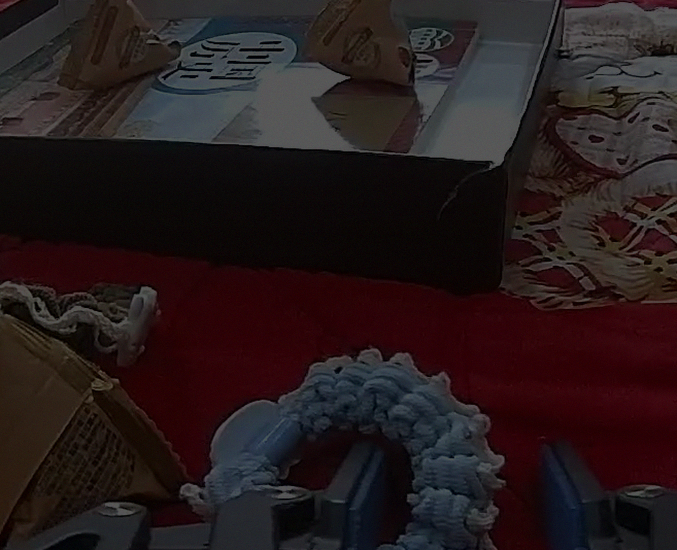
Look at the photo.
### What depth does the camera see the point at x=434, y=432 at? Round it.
It's about 14 centimetres away.

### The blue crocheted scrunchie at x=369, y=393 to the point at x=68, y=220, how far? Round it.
Close to 16 centimetres.

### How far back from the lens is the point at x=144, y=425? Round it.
Roughly 16 centimetres from the viewpoint.

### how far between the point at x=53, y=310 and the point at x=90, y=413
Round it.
Close to 3 centimetres.

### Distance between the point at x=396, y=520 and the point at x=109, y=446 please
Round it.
About 6 centimetres apart.

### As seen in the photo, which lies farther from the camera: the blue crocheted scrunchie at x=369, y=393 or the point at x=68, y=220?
The point at x=68, y=220.

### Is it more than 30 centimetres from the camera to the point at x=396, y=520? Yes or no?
No.

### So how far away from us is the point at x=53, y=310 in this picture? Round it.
The depth is 17 centimetres.

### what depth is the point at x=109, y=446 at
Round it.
The point at x=109, y=446 sits about 16 centimetres away.

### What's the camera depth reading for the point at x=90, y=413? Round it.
It's 16 centimetres away.

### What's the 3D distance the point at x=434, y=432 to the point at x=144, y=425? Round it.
About 7 centimetres apart.

